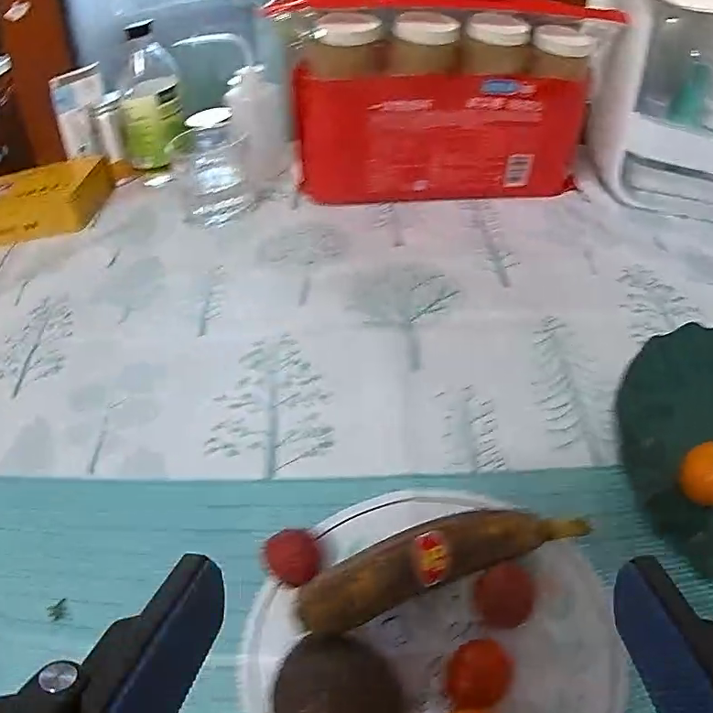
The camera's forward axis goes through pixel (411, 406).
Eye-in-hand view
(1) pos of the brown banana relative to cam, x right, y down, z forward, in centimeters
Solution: 2.1, 6.7, 27.5
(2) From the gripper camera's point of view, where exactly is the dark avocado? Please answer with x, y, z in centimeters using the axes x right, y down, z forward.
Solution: -3.1, 11.6, 21.0
